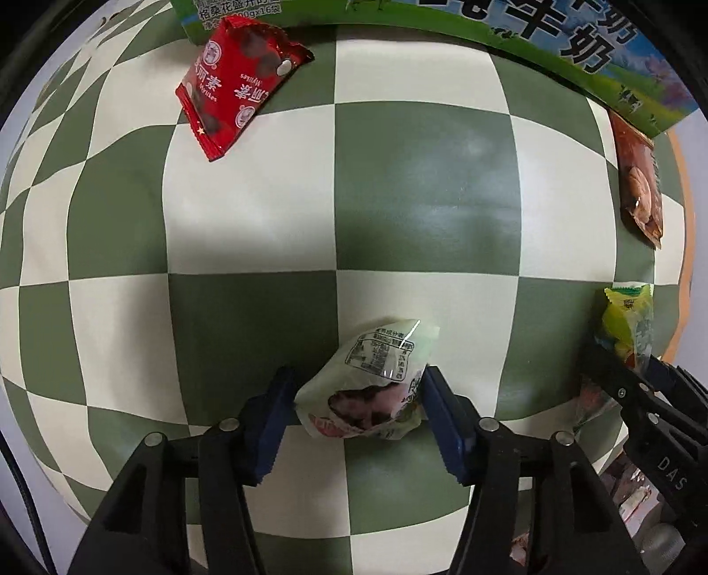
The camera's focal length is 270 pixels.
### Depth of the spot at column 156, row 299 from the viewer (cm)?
~10.8cm

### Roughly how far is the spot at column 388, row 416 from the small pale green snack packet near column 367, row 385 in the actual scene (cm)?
~1.5cm

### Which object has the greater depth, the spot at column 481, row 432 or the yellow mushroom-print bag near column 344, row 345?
This photo doesn't show any yellow mushroom-print bag.

